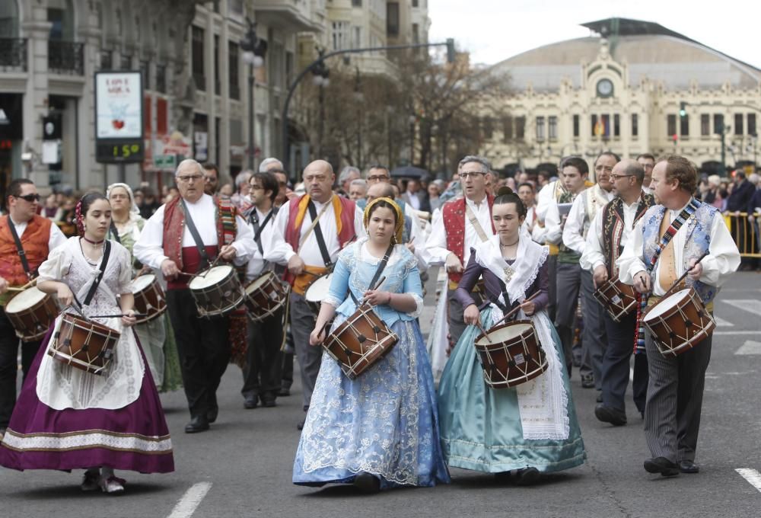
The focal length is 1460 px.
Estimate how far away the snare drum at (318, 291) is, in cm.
1089.1
